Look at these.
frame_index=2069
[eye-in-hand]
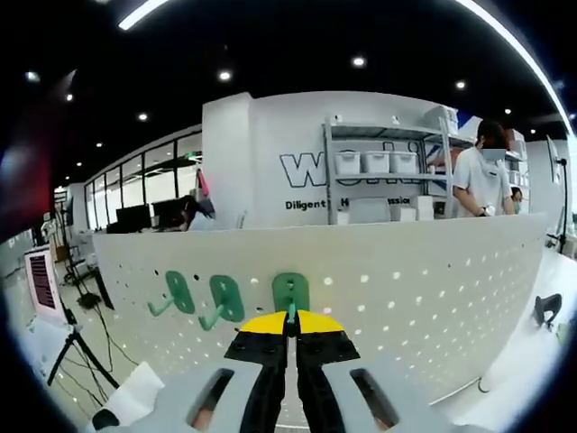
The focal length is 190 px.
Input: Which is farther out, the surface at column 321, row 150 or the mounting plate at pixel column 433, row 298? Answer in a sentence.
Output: I think the surface at column 321, row 150.
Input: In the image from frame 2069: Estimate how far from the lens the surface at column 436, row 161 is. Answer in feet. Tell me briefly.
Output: Looks like 7.0 feet.
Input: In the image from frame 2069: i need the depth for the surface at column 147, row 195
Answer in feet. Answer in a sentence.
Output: The surface at column 147, row 195 sits about 10.9 feet away.
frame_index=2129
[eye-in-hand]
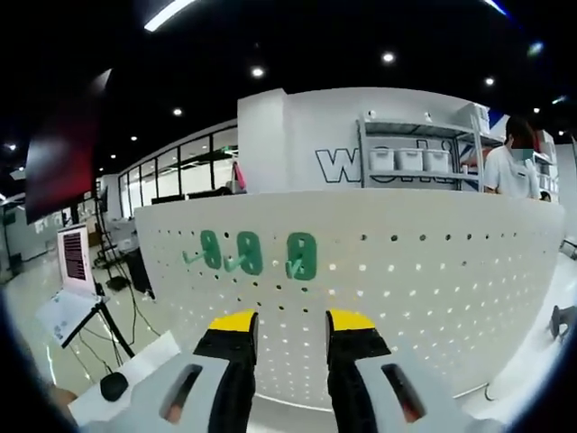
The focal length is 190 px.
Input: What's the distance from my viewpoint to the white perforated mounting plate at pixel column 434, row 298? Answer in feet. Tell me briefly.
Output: 0.4 feet, roughly.
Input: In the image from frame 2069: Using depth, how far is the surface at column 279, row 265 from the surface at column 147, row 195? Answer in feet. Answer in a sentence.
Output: That's roughly 15.0 feet.
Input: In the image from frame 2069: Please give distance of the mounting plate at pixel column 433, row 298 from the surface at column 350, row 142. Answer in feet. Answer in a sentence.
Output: It's about 8.3 feet.
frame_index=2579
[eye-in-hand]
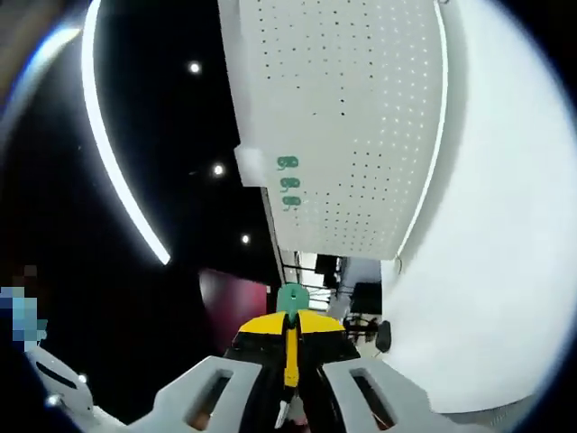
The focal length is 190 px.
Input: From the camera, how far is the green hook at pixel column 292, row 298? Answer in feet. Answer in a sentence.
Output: I'd say 0.4 feet.
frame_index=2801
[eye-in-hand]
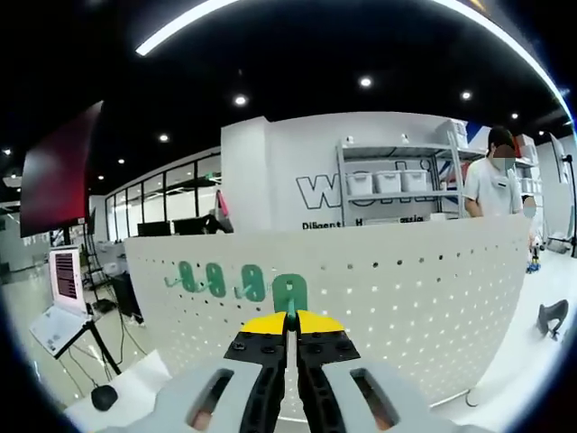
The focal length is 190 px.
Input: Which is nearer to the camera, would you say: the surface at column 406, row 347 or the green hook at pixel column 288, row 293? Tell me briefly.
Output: The green hook at pixel column 288, row 293.
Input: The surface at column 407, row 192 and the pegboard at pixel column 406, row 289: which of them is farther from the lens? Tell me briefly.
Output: Farther: the surface at column 407, row 192
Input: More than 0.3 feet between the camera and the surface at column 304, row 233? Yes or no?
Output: Yes
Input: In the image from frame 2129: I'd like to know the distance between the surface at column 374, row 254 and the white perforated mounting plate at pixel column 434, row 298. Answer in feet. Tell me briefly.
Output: Estimated: 0.3 feet.
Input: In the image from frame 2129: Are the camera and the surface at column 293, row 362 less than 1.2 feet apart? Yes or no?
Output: Yes
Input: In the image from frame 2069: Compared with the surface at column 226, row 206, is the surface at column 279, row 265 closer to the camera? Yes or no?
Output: Yes
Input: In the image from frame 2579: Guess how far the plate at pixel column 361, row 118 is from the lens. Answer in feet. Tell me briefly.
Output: Somewhere near 1.0 feet.
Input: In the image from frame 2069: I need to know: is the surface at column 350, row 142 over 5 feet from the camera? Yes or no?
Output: Yes
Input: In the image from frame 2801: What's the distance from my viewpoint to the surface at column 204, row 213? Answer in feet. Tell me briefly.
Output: Estimated at 11.5 feet.
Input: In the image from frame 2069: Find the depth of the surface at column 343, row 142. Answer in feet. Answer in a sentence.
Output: Its depth is about 7.6 feet.
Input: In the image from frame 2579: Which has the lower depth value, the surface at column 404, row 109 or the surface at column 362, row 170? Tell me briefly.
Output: Closer: the surface at column 404, row 109
